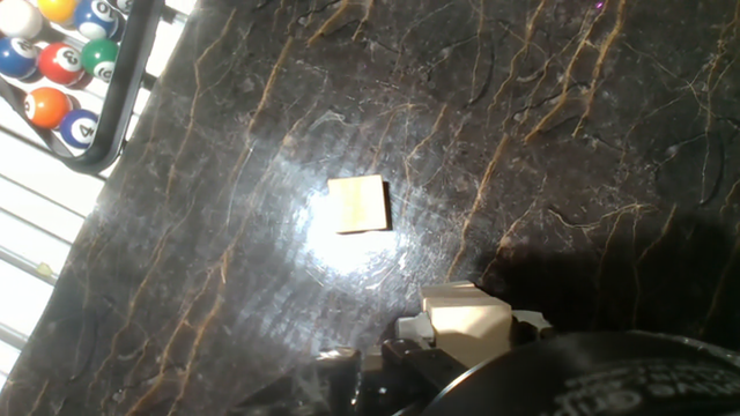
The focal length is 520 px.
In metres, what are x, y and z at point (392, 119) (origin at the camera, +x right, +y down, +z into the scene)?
(0.009, -0.057, 0.323)

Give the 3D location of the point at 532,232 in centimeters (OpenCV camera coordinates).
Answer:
(9.2, 1.3, 31.3)

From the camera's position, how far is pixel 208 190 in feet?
1.069

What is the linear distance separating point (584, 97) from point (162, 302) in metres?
0.285

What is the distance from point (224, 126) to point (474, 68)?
159 millimetres

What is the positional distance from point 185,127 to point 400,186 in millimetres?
140

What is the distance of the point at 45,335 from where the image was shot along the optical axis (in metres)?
0.324

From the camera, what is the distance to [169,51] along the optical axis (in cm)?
33.7

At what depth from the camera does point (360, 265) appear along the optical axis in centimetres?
31.7

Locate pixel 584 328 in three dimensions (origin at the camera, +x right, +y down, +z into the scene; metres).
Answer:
(0.121, 0.069, 0.307)

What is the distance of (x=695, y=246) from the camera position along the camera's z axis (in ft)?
1.008

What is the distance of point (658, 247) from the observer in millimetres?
308

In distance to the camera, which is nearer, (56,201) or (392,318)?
(392,318)

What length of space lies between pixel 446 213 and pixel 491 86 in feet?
0.272

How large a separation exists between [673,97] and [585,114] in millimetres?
53

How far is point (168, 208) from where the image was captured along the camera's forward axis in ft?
1.071

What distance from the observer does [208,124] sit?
0.329 metres

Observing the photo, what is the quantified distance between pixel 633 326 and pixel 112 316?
0.312 meters

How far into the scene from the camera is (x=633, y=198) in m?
0.311
